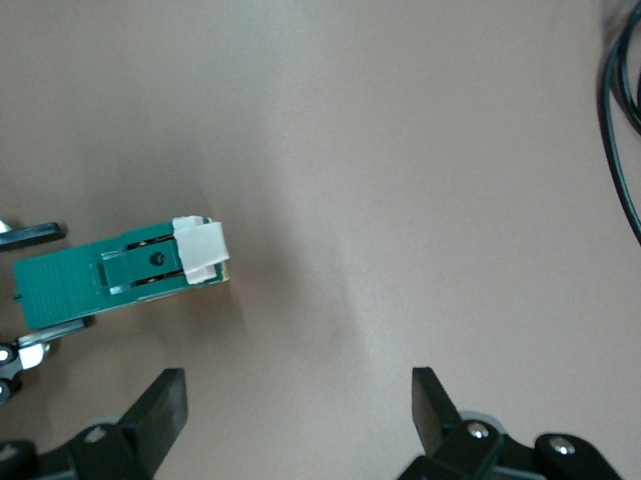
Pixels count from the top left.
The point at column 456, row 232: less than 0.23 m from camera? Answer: no
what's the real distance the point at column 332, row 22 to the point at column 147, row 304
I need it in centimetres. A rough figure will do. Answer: 25
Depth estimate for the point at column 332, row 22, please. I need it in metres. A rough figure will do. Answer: 0.29
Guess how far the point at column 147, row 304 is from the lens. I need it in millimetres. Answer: 268
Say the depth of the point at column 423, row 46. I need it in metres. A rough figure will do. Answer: 0.30
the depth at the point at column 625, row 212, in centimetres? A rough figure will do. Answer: 30
